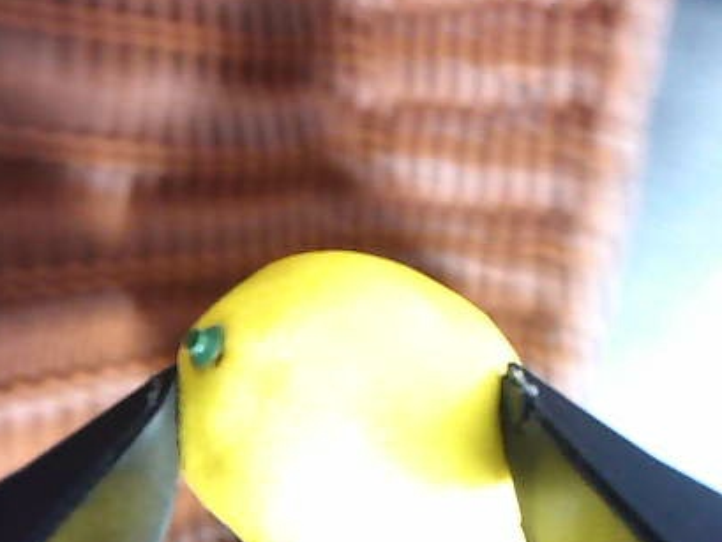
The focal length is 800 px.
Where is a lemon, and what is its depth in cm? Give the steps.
Pixel: (341, 375)
Edges: (180, 439), (498, 424)
Size in pixels = √((498 - 180)² + (439 - 424)²) = 318 px
True size ≈ 4.9 cm
Distance = focal length · true size / size in pixels = 800 · 4.9 / 318 = 12.3 cm
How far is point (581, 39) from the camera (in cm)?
15.4
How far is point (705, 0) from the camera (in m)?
0.290
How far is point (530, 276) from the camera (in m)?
0.165
